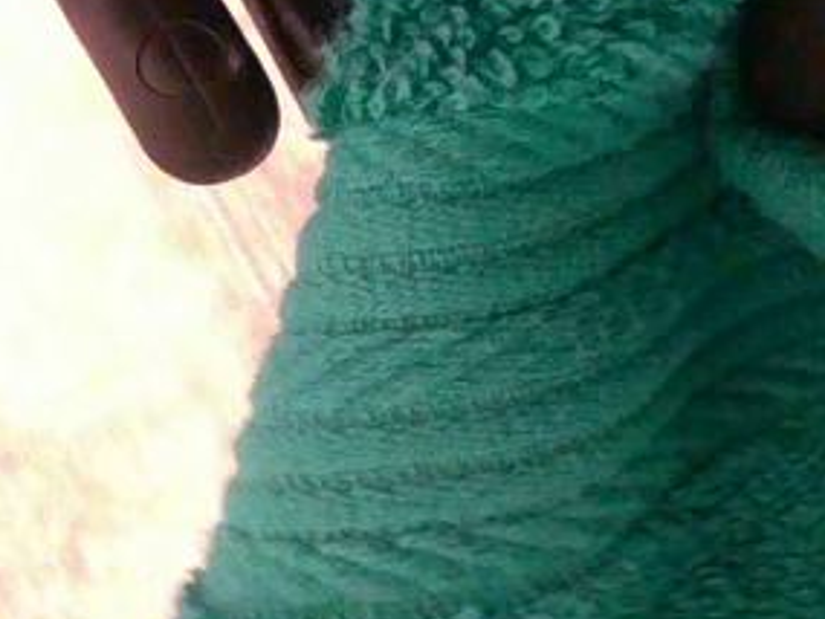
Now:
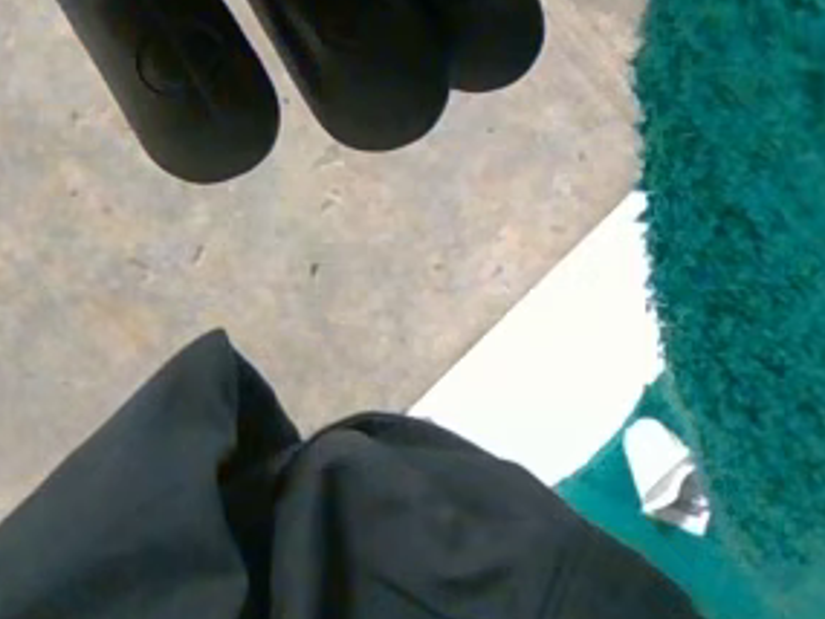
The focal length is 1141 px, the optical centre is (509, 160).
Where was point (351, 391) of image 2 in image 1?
out of view
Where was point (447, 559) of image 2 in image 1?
out of view
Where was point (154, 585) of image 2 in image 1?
out of view
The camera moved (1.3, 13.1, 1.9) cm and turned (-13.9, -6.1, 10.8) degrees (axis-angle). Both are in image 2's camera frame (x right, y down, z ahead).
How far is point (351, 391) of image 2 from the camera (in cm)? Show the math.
Same point in image 1: out of view, so can't triangulate
Depth: about 66.4 cm
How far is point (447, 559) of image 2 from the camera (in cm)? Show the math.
Same point in image 1: out of view, so can't triangulate
Depth: about 30.6 cm
